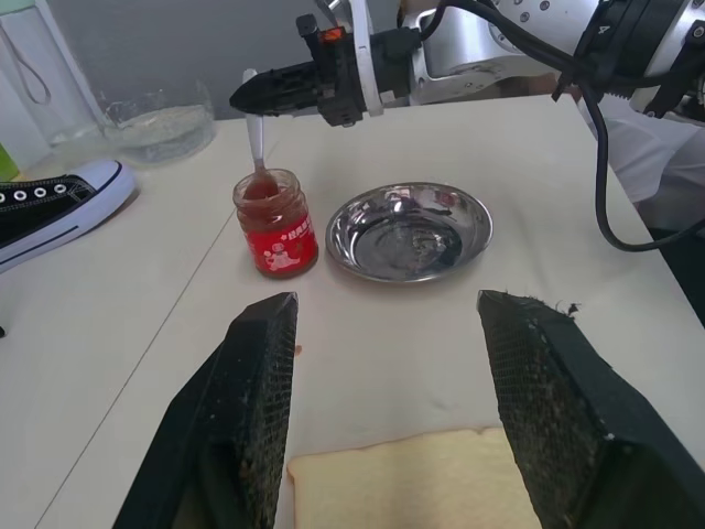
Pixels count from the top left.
Next, the distance between pixel (267, 101) and the spoon at (256, 143). Report lengths in cm. Answer in a sentence. I get 3.9 centimetres.
Find the depth of the spoon at (256, 143). Report lengths in cm. Tell me briefly. Roughly 35.5 centimetres from the viewpoint.
Which is further into the scene, pixel (62, 118) or pixel (357, 438)? Answer in a sentence. That would be pixel (62, 118).
Estimate how far from the lens pixel (398, 309) is. Report lengths in cm. Tell me briefly. About 33.8 centimetres.
Is pixel (346, 294) further back in the scene than pixel (454, 510)? Return a boolean. True
Is the distance from the camera to pixel (267, 101) greater than the distance to pixel (210, 386)? Return a boolean. True
Using depth, how far is pixel (357, 438) from pixel (62, 118)? Report lengths in cm. Tell me briefly. About 60.6 centimetres, straight-line.
How far is pixel (210, 386) to pixel (346, 294)? Report lengths in cm. Tell me briefly. Close to 29.4 centimetres.
